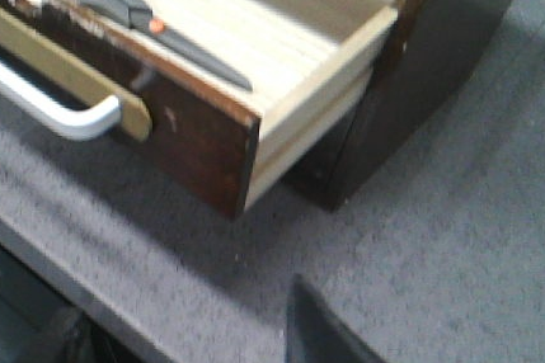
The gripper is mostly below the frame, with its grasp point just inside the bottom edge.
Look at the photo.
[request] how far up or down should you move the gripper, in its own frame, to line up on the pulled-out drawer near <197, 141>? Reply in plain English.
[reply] The gripper's vertical error to the pulled-out drawer near <197, 141>, expressed in its own frame, is 2 centimetres down.
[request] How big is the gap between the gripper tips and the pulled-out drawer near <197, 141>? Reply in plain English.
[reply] The distance separating the pulled-out drawer near <197, 141> from the fingertips is 20 centimetres.
